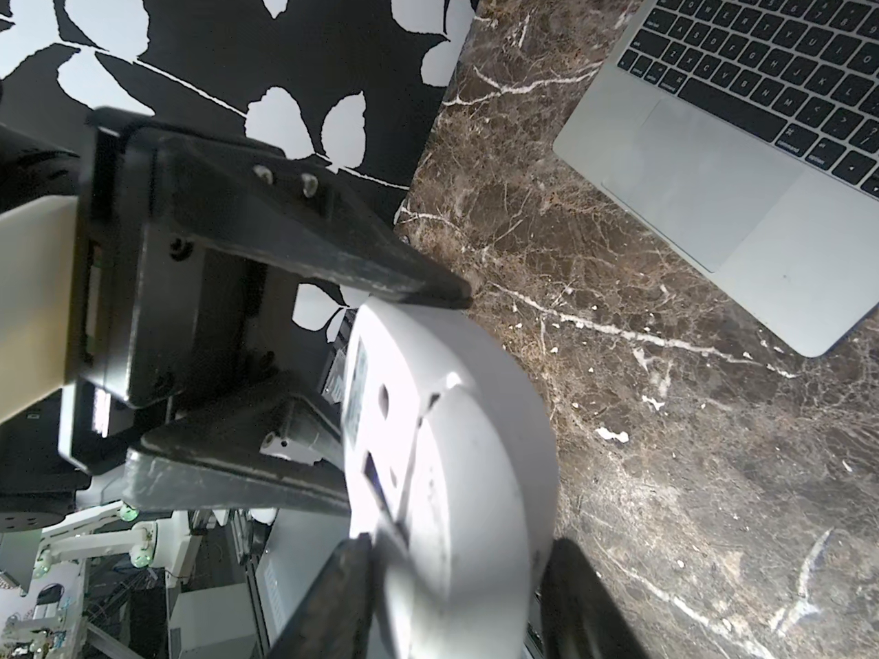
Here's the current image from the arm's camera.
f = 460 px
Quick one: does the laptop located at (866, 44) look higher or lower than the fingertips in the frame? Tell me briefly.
The laptop located at (866, 44) is higher in the frame.
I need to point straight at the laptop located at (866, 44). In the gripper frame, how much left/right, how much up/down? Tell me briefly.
The gripper should go 268 millimeters right and 89 millimeters up.
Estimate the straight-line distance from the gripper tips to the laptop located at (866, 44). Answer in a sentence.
The distance separating the laptop from the fingertips is 394 millimeters.
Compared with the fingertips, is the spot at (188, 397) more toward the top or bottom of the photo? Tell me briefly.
The spot at (188, 397) is closer to the top edge than the fingertips.
